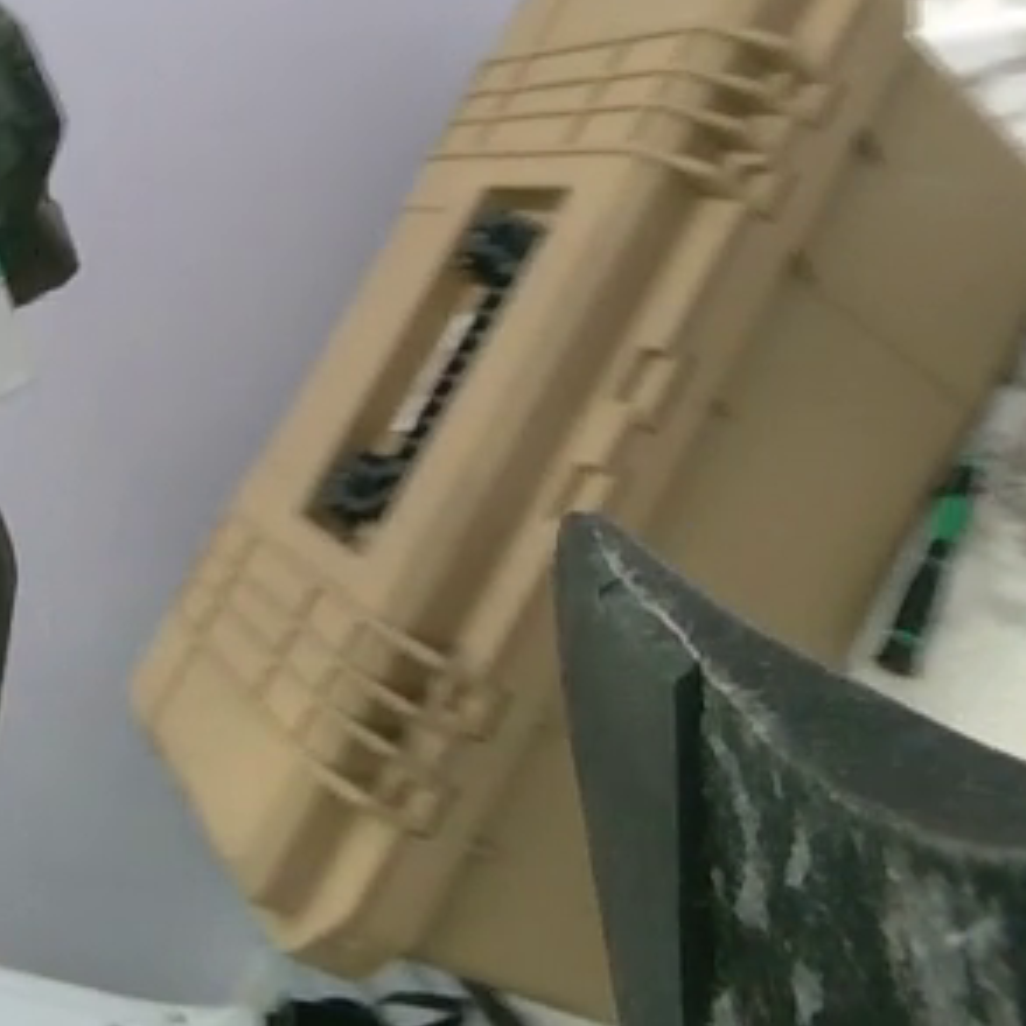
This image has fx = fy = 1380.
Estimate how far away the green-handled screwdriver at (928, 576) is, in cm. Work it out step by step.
Actual size ≈ 9.5 cm
Edge pixels: (896, 669), (967, 464)
Size in pixels = √((967 - 896)² + (669 - 464)²) = 217 px
Distance from the camera = focal length × actual size / size in pixels = 1380 × 9.5 / 217 = 60.4 cm
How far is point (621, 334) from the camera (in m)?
0.514
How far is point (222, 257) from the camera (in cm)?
78.2
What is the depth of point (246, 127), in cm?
77.5
